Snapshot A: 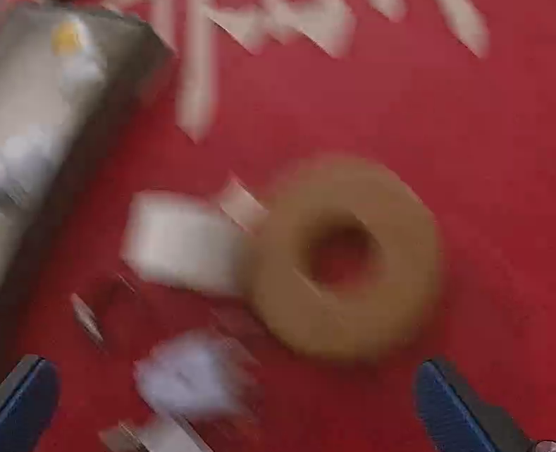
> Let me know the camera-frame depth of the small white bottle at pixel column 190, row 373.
185 millimetres.
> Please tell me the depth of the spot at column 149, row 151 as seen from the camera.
249 millimetres.
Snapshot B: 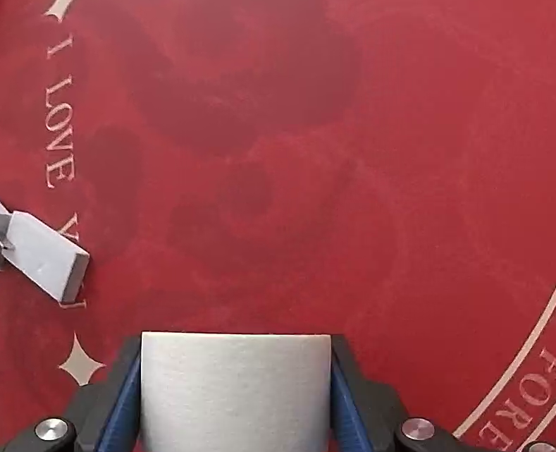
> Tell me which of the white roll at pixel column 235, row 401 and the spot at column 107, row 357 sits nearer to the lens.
The white roll at pixel column 235, row 401.
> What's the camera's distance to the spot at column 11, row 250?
177 millimetres.
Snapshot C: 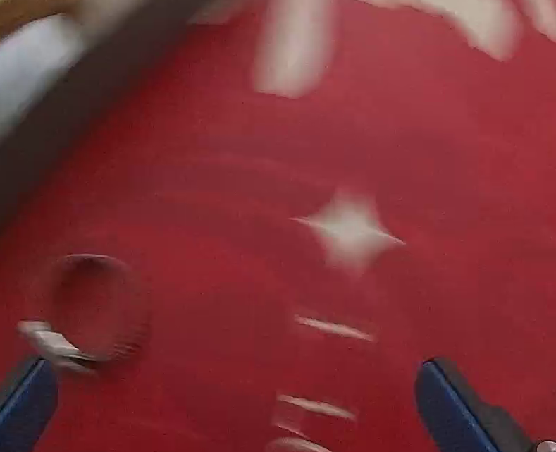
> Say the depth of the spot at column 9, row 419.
73 millimetres.
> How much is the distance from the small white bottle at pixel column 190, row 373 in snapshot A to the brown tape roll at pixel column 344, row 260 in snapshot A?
86 millimetres.
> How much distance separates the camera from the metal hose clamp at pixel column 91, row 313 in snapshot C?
143 millimetres.
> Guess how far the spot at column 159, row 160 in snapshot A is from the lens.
245 millimetres.
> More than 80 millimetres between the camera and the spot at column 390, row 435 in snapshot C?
Yes.
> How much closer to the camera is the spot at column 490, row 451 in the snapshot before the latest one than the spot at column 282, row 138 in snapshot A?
148 millimetres.
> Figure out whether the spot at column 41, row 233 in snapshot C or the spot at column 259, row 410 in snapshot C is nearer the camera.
The spot at column 259, row 410 in snapshot C.
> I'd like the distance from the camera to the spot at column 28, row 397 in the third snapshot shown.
84 millimetres.
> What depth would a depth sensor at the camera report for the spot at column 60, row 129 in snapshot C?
145 millimetres.
